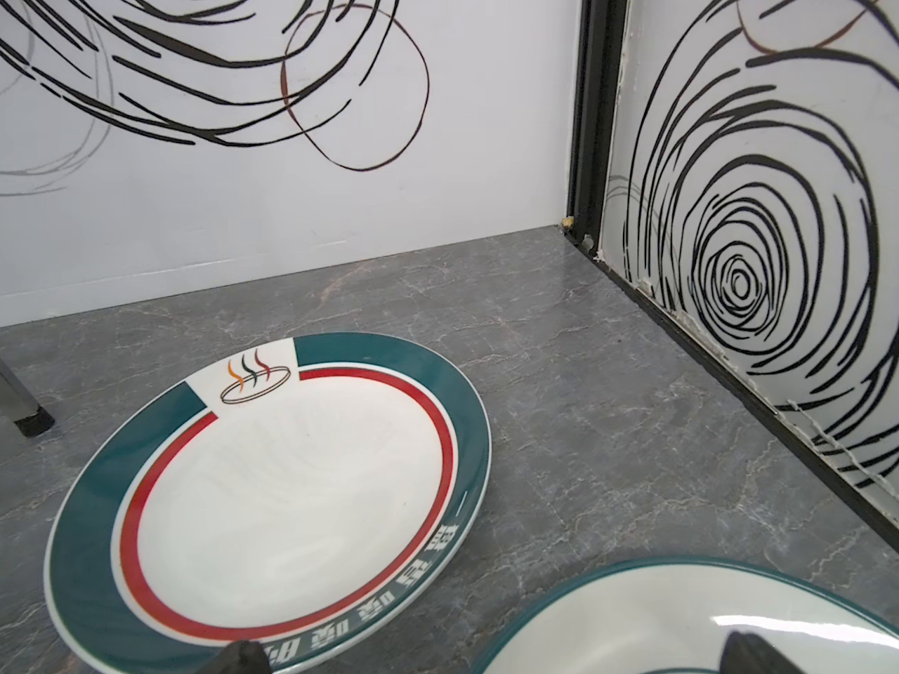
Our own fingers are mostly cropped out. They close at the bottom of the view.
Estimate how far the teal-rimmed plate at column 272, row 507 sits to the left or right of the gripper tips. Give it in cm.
left 10.5 centimeters
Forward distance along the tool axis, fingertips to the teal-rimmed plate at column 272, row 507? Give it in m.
0.120 meters
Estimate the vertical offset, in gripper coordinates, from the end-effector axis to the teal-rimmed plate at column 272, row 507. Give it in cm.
down 6.4 centimeters
